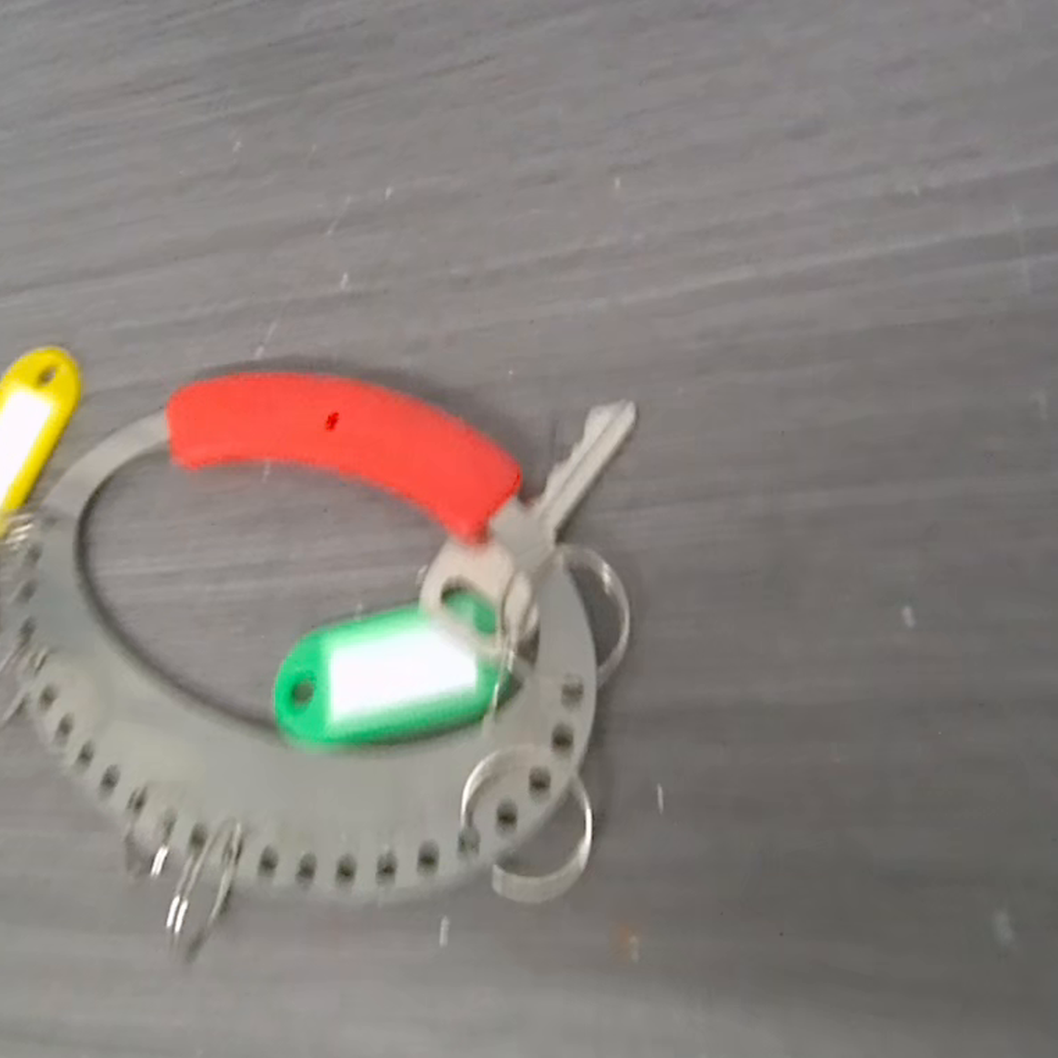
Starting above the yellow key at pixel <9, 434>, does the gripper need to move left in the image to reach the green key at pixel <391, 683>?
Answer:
no
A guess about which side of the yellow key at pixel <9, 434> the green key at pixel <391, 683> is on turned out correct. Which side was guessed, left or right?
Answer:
right
